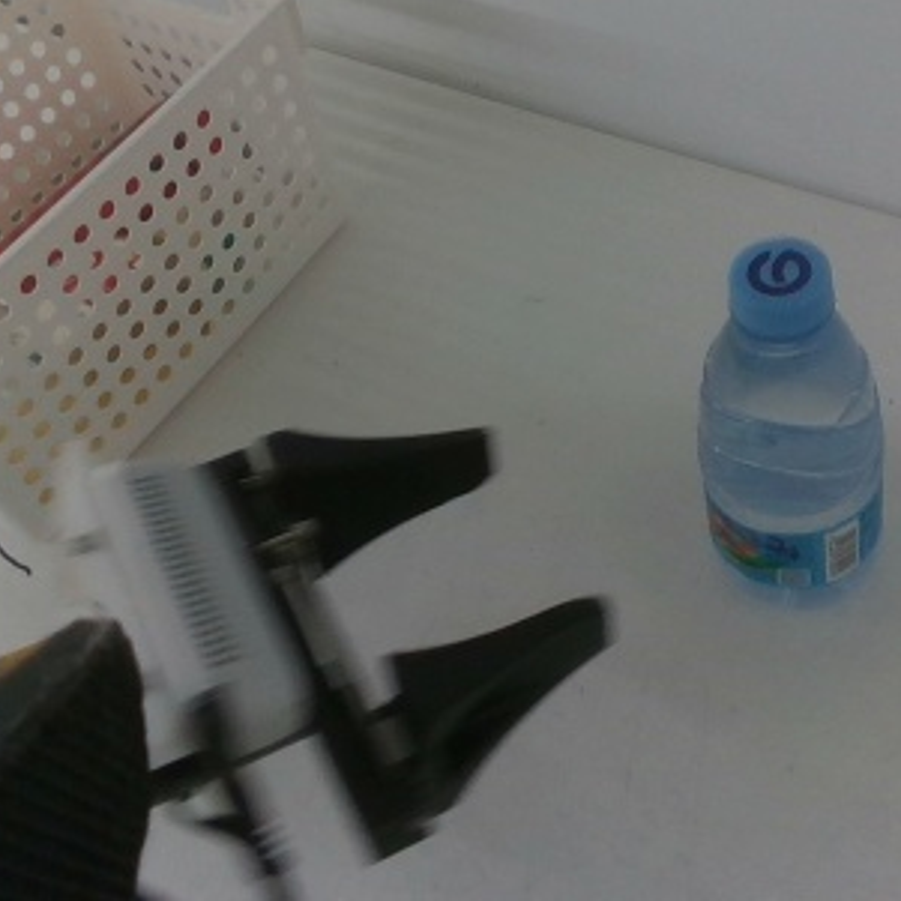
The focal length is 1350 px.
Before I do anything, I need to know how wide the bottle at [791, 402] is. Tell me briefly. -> Close to 5.7 cm.
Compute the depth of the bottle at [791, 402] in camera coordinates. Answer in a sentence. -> I'd say 43.3 cm.
